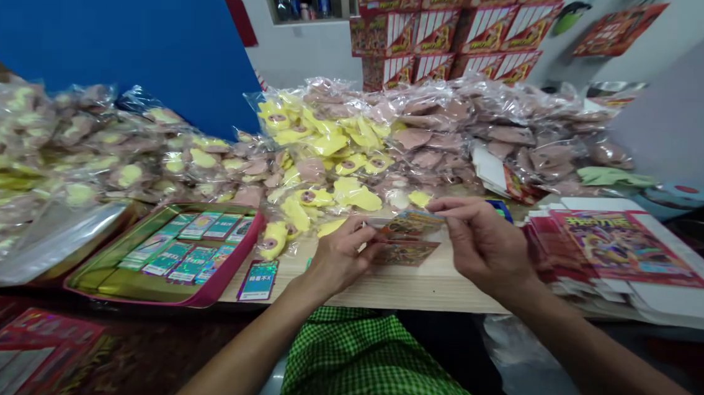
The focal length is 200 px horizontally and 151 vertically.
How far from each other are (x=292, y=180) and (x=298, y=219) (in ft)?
0.476

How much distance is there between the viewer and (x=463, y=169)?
1.724 ft

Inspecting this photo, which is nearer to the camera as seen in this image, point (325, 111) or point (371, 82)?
point (325, 111)

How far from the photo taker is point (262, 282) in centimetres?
38.1

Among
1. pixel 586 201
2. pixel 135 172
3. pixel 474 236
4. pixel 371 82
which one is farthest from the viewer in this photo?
pixel 371 82

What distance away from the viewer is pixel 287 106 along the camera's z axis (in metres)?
0.466

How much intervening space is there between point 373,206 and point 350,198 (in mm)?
67

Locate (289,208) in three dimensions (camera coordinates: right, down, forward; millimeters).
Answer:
(-137, 31, 431)

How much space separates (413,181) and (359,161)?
17.6 centimetres

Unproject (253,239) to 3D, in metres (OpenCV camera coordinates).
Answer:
(-0.210, 0.118, 0.421)

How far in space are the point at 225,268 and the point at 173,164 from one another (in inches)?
16.99

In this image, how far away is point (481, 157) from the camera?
490 mm

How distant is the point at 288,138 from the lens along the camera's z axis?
1.525ft

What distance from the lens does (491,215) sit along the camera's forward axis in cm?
17.0

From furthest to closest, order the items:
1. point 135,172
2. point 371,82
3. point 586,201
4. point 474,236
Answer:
point 371,82 > point 135,172 > point 586,201 > point 474,236

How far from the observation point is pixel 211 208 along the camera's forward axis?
1.742 feet

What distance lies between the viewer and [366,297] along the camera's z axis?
0.351m

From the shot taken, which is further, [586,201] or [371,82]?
[371,82]

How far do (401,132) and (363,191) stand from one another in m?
0.225

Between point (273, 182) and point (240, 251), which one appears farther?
point (273, 182)

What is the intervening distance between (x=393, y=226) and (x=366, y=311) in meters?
0.387

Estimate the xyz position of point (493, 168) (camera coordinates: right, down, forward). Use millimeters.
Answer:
(348, -97, 475)

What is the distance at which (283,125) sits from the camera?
458 mm
